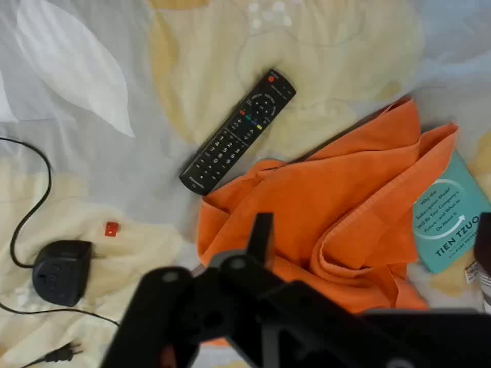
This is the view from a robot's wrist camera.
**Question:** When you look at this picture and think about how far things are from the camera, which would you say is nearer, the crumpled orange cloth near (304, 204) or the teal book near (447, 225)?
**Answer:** The crumpled orange cloth.

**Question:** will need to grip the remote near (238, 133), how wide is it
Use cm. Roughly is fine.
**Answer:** 5 centimetres.

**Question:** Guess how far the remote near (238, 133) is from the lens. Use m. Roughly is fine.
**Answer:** 0.53 metres.

